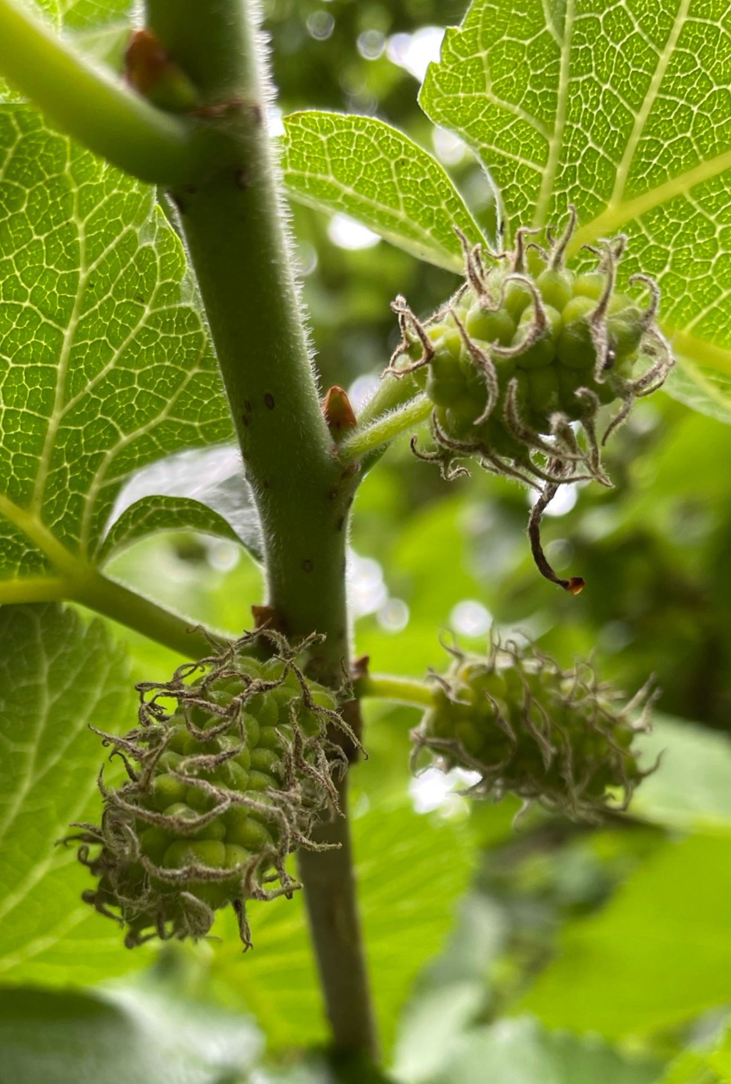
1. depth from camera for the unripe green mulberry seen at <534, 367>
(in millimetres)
Roughly 85 millimeters from the viewpoint.
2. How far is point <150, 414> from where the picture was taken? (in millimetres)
104 millimeters, roughly.
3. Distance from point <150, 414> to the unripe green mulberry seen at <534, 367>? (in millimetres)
Best guess: 30 millimeters.
